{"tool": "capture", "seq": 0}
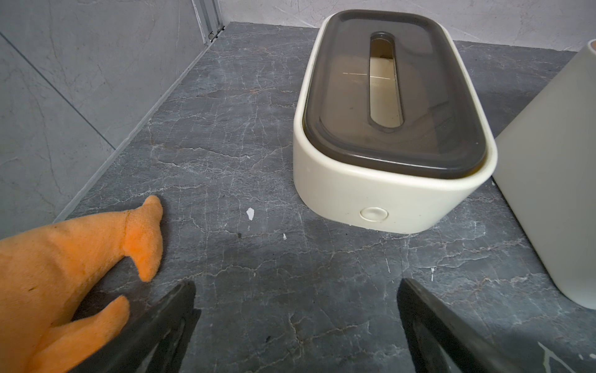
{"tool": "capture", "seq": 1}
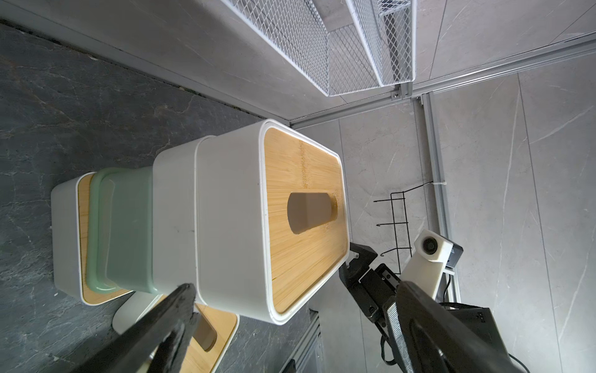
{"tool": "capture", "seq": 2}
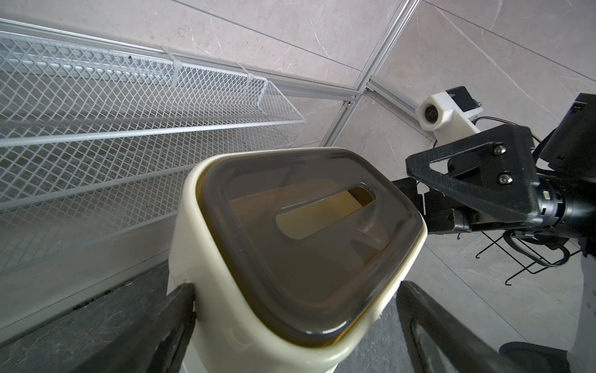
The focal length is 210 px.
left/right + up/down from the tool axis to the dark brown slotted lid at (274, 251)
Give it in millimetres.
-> Left by 11 mm, up by 14 mm.
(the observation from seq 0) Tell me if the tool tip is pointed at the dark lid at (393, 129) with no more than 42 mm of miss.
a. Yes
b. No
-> b. No
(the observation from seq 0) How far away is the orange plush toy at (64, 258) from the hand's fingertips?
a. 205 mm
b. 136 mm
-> b. 136 mm
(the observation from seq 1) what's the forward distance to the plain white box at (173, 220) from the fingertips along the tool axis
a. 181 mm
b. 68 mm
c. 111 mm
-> b. 68 mm
